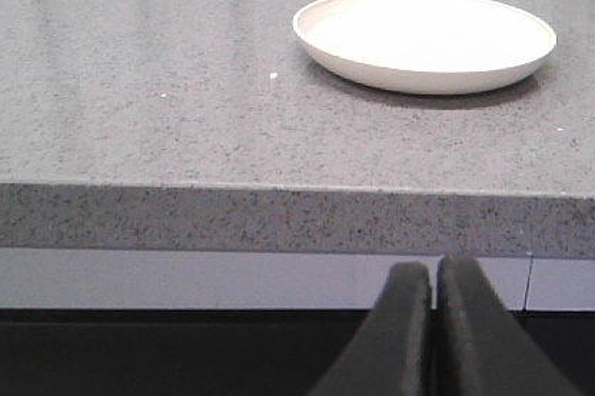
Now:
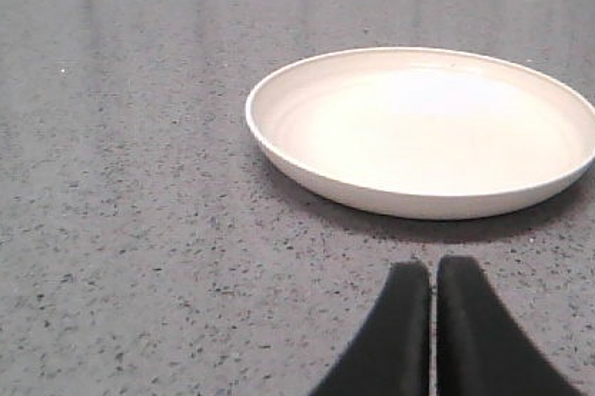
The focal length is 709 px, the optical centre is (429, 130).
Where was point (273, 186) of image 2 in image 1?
[314, 77]
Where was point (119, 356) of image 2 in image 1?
[227, 154]
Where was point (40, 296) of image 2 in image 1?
[168, 127]
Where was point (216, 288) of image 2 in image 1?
[283, 126]
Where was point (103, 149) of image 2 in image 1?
[188, 55]
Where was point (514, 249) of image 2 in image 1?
[485, 113]
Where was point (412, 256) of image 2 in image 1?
[414, 115]
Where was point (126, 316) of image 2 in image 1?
[227, 137]
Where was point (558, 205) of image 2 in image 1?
[520, 91]
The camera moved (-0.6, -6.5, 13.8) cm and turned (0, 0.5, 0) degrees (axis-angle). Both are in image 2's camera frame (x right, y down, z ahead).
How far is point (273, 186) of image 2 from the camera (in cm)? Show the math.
Same point in image 1: (314, 77)
Lens distortion: small
With the camera's turn undone = (314, 77) rotated by (0, -0.5, 0) degrees = (308, 77)
Parallax in y = 77 - 186 = -109 px
Pixels from centre = 77 - 130 = -53 px
Depth = (focal length * move down - pixels from centre * move ahead) / parallax = (709 * (-6.5) - (-53) * 13.8) / (-109) = (-4608.5 - (-731.4)) / (-109) = -3877.1 / (-109) = 35.6 cm
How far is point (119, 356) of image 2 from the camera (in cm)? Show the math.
Same point in image 1: (227, 154)
Lens distortion: small
With the camera's turn undone = (227, 154) rotated by (0, -0.5, 0) degrees = (220, 154)
Parallax in y = 154 - 356 = -202 px
Pixels from centre = 154 - 130 = 24 px
Depth = (focal length * move down - pixels from centre * move ahead) / parallax = (709 * (-6.5) - 24 * 13.8) / (-202) = (-4608.5 - 331.2) / (-202) = -4939.7 / (-202) = 24.5 cm
